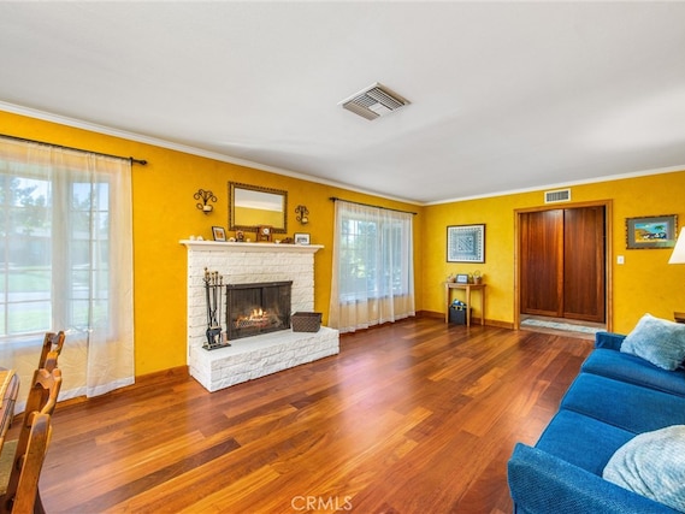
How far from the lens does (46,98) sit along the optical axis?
2.28 meters

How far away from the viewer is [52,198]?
8.35ft

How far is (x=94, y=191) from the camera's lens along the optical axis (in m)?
2.73

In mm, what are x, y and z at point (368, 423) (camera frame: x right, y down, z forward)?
(204, 1263, 2313)

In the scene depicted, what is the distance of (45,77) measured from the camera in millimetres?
2018

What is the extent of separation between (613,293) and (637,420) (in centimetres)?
357

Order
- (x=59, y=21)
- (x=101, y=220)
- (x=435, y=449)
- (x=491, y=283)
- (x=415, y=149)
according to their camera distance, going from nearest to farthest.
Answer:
1. (x=59, y=21)
2. (x=435, y=449)
3. (x=101, y=220)
4. (x=415, y=149)
5. (x=491, y=283)

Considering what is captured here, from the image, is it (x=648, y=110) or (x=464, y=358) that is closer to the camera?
(x=648, y=110)

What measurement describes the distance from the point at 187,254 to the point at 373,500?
110 inches

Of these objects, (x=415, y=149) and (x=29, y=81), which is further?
(x=415, y=149)

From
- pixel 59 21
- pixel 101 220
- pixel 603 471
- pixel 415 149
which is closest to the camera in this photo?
pixel 603 471

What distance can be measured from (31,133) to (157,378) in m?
2.38

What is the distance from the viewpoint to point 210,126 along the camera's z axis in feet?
9.03

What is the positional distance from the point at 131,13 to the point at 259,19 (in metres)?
0.60

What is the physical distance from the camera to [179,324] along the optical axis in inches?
127

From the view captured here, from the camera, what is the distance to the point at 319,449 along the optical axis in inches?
78.9

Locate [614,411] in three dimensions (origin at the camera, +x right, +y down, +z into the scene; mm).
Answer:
(1480, 838, 1634)

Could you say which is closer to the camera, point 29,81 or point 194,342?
point 29,81

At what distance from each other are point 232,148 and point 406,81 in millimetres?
2085

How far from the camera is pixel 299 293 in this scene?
418 centimetres

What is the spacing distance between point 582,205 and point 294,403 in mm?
4871

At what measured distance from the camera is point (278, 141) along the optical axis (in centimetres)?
309

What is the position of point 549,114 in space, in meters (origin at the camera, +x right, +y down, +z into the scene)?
(1.67, -1.14, 2.43)
